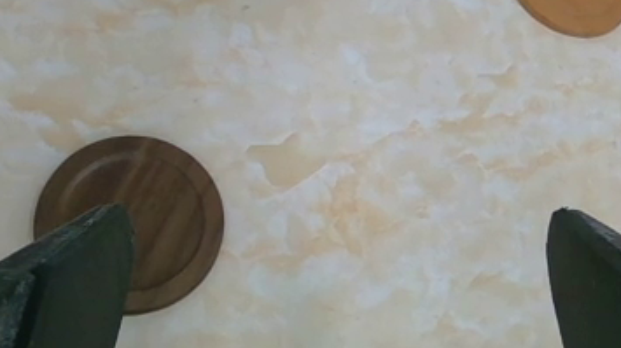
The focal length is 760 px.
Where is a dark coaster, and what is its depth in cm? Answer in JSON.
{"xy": [149, 210], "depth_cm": 37.2}
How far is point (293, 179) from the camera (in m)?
0.402
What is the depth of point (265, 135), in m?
0.409
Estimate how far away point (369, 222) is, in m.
0.402
